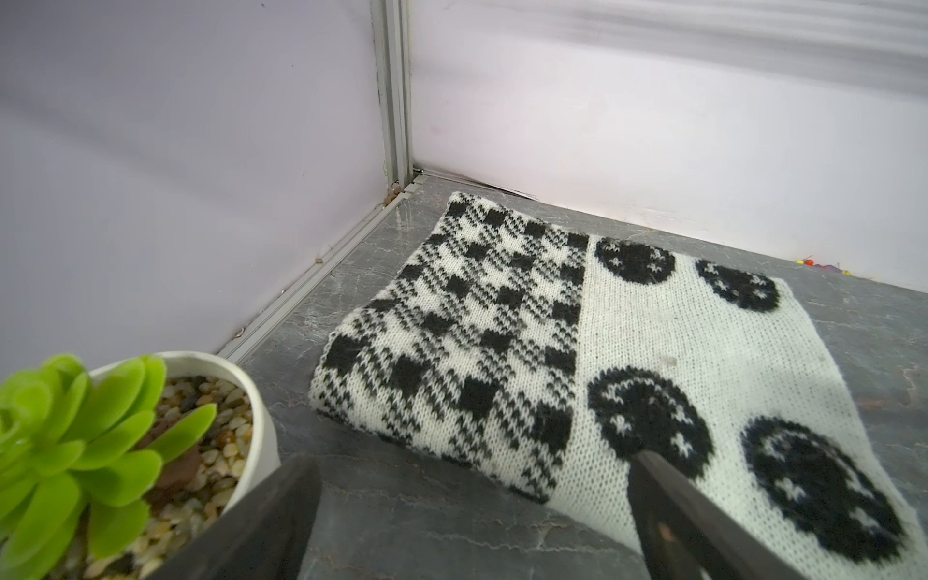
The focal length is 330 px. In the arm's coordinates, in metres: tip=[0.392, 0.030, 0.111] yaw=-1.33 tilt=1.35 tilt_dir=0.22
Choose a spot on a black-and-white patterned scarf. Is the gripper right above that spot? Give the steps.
Black-and-white patterned scarf: pixel (501, 327)
Where the gripper would land: (450, 563)
Offset right in the picture ≈ 0.026 m
Offset up in the picture ≈ 0.104 m
Picture right, in the arm's axes = (cos(yaw), sin(yaw)) = (cos(-1.33), sin(-1.33)) = (0.238, -0.971)
Picture up, in the arm's axes = (-sin(yaw), cos(yaw)) = (0.971, 0.238)
Move = offset right · picture right + offset up · picture up = 0.026 · (0.238, -0.971) + 0.104 · (0.971, 0.238) = (0.107, 0.000) m
New position = tip + move = (0.392, 0.030) + (0.107, 0.000) = (0.499, 0.030) m
Length of the move = √(0.107² + 0.000²) = 0.107 m
Lined up (within 0.02 m)? 0.107 ≥ 0.02, so no
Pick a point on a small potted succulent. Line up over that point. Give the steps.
Small potted succulent: pixel (126, 426)
Where the gripper would land: (450, 563)
Offset right in the picture ≈ -0.102 m
Offset up in the picture ≈ 0.009 m
Picture right, in the arm's axes = (cos(yaw), sin(yaw)) = (cos(-1.33), sin(-1.33)) = (0.238, -0.971)
Picture up, in the arm's axes = (-sin(yaw), cos(yaw)) = (0.971, 0.238)
Move = offset right · picture right + offset up · picture up = -0.102 · (0.238, -0.971) + 0.009 · (0.971, 0.238) = (-0.016, 0.101) m
New position = tip + move = (0.392, 0.030) + (-0.016, 0.101) = (0.376, 0.131) m
Length of the move = √((-0.016)² + 0.101²) = 0.102 m
Lined up before the move (within 0.02 m)? 0.102 ≥ 0.02, so no
